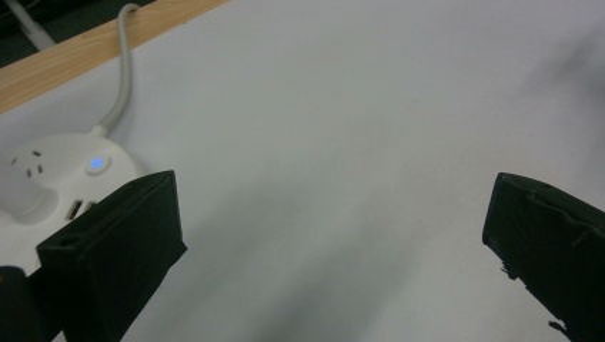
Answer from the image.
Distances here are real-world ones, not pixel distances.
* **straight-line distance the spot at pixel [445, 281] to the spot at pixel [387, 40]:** 24.6 cm
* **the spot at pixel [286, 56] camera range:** 30.9 cm
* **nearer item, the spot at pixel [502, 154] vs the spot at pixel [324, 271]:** the spot at pixel [324, 271]
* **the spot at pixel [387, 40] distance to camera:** 32.6 cm
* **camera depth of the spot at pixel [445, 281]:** 19.4 cm
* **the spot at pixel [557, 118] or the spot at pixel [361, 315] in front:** the spot at pixel [361, 315]
